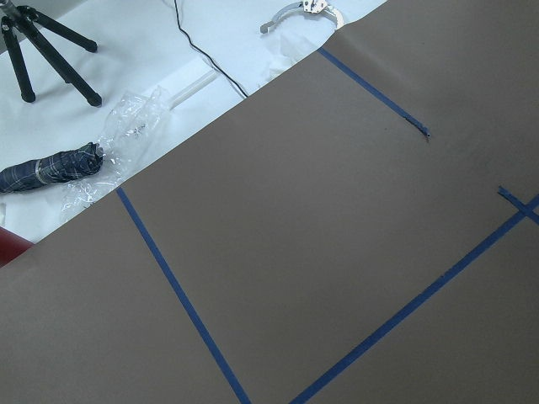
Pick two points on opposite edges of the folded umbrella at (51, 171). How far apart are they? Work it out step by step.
Physical size: about 5.2 cm
Opposite edges: (47, 157), (55, 183)
Size in the image = sqrt((55 - 47)^2 + (183 - 157)^2) = 27 px
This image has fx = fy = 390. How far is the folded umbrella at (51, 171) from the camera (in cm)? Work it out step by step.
Distance = focal length * physical size / size in the image = 390 * 5.2 / 27 = 75.1 cm
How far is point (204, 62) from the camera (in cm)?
84.8
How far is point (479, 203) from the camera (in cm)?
49.3
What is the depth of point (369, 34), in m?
0.655
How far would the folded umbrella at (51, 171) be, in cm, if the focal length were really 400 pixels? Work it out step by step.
Distance = focal length * physical size / size in the image = 400 * 5.2 / 27 = 77.0 cm
